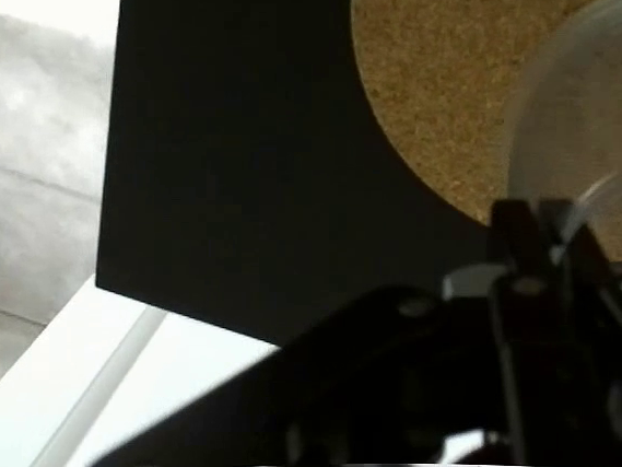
camera proximity the spot at (388, 258) vs the spot at (15, 156) = spot at (388, 258)
the spot at (385, 244) camera depth (cm) = 35
the spot at (253, 136) depth value (cm) = 33
depth to the spot at (151, 242) (cm) = 38
